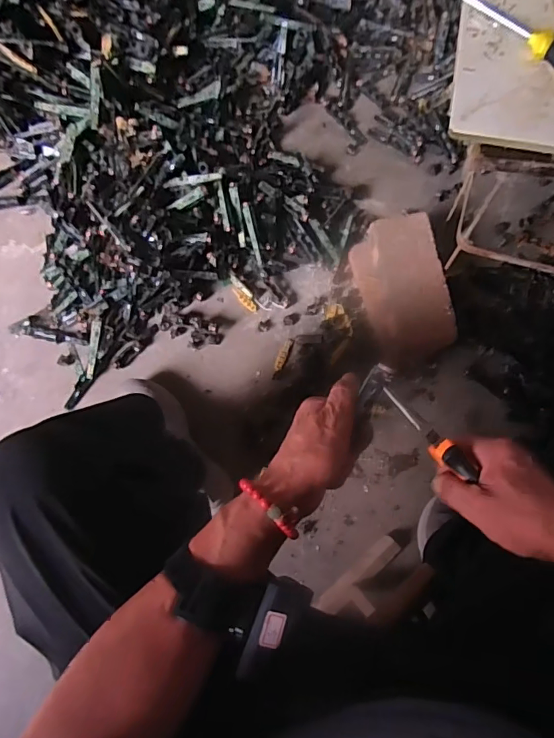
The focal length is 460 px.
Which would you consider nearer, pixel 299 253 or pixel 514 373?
pixel 514 373

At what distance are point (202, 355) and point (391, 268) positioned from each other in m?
0.349

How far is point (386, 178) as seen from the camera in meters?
0.904

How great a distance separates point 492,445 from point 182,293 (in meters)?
0.628

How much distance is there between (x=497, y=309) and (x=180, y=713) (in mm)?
787

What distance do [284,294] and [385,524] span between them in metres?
0.441

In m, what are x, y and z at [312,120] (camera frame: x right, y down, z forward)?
(0.076, -0.439, 0.943)

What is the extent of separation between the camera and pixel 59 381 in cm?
82.5

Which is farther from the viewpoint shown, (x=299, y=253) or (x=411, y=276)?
(x=299, y=253)

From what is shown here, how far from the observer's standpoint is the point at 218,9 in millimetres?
925

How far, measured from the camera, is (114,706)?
9.62 inches

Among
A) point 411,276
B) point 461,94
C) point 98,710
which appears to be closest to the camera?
point 98,710

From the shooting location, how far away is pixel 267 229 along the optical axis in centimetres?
84.7

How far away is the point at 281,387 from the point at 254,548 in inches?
21.11

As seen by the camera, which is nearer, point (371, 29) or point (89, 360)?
point (89, 360)

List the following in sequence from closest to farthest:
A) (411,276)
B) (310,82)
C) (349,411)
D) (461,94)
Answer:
(349,411), (461,94), (411,276), (310,82)

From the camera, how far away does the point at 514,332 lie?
2.613 feet

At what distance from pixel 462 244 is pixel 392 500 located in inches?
16.40

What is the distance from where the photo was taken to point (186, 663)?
0.270m

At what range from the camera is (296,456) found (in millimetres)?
322

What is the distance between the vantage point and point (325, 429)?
332 mm

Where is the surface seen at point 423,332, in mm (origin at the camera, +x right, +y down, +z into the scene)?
(242, -53, 745)

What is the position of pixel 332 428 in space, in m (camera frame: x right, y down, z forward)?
(0.043, 0.047, 0.332)
